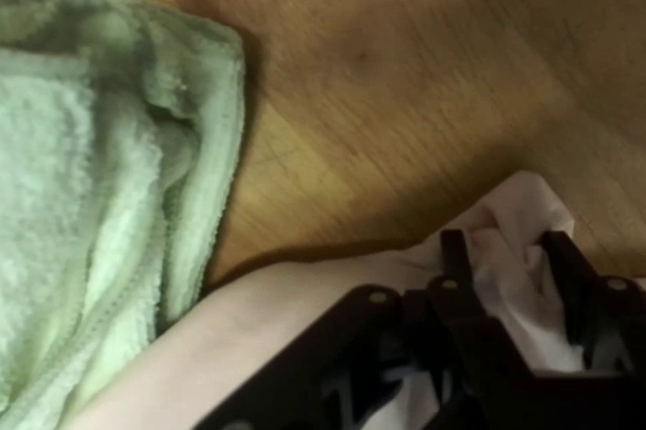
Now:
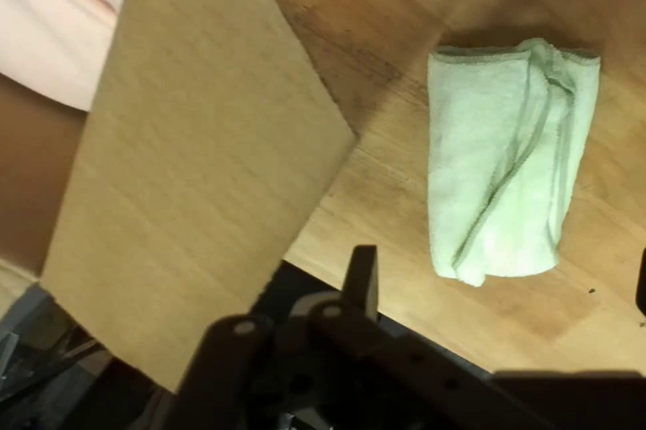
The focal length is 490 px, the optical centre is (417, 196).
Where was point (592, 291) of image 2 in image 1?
out of view
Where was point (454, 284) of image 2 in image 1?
out of view
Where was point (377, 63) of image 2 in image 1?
out of view
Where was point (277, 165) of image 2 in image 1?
out of view
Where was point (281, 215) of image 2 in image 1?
out of view
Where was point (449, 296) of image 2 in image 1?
out of view
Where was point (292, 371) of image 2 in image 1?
on the gripper
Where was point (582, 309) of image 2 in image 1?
out of view
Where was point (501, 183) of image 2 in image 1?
out of view
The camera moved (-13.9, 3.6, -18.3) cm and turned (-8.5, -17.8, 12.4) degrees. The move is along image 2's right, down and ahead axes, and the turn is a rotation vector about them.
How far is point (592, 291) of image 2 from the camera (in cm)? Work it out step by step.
Same point in image 1: out of view, so can't triangulate
Depth by eye ≈ 44.6 cm
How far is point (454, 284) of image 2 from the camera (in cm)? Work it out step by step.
Same point in image 1: out of view, so can't triangulate
Depth by eye ≈ 46.0 cm
